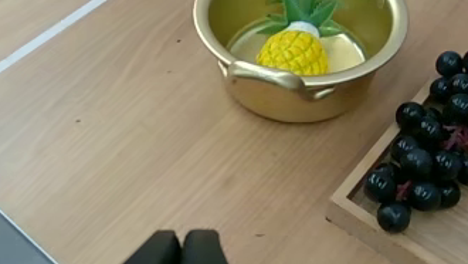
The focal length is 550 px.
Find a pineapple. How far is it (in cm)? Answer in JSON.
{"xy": [294, 48], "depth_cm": 41.6}
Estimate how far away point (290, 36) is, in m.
0.426
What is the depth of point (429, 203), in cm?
34.9
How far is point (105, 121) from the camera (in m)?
0.448
